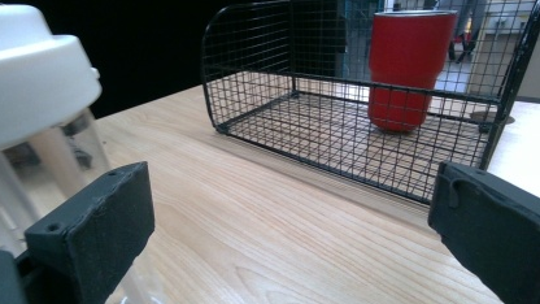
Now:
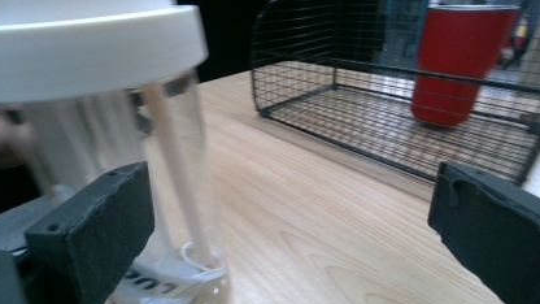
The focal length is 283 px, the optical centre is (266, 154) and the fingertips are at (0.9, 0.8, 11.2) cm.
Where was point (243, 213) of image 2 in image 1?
[194, 248]
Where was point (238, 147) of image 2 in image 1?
[193, 169]
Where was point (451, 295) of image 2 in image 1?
out of view
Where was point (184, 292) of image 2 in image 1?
out of view
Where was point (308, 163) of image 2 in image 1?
[266, 182]
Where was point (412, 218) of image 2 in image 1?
[373, 237]
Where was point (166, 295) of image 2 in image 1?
out of view
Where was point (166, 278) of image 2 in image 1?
out of view
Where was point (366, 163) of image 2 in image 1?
[326, 177]
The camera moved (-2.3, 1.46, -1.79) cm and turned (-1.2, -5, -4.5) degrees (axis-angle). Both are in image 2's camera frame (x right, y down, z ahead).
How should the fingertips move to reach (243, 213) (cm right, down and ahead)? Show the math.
In image 1: (194, 248)
Lens distortion: small
Corrected for the turn = (194, 248) rotated by (1.2, 5, 4.5) degrees = (213, 235)
Shift in x = 213 − 243 = -30 px
Pixels from centre = 213 − 266 = -53 px
Depth = (focal length × move right − pixels from centre × move ahead) / shift = (283 × (-2.3) − (-53) × (-1.79)) / (-30) = (-650.9 − 94.87) / (-30) = -745.77 / (-30) = 24.9 cm
Right of the camera = (x − centre x) × depth / focal length = (243 − 266) × 24.9 / 283 = -2.0 cm
Down from the camera = (y − centre y) × depth / focal length = (213 − 154) × 24.9 / 283 = 5.2 cm
Offset = (right, down, depth) − fingertips = (-2.0, 5.2, 24.9) − (0.9, 0.8, 11.2) = (-2.9, 4.4, 13.7) cm
Is that point where the fingertips would close? no
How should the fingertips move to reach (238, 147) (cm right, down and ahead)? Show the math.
In image 1: (193, 169)
Lens distortion: small
Corrected for the turn = (193, 169) rotated by (1.2, 5, 4.5) degrees = (218, 158)
Shift in x = 218 − 238 = -20 px
Pixels from centre = 218 − 266 = -48 px
Depth = (focal length × move right − pixels from centre × move ahead) / shift = (283 × (-2.3) − (-48) × (-1.79)) / (-20) = (-650.9 − 85.92) / (-20) = -736.82 / (-20) = 36.8 cm
Right of the camera = (x − centre x) × depth / focal length = (238 − 266) × 36.8 / 283 = -3.6 cm
Down from the camera = (y − centre y) × depth / focal length = (147 − 154) × 36.8 / 283 = -0.9 cm
Offset = (right, down, depth) − fingertips = (-3.6, -0.9, 36.8) − (0.9, 0.8, 11.2) = (-4.5, -1.7, 25.6) cm
Is that point where the fingertips would close? no
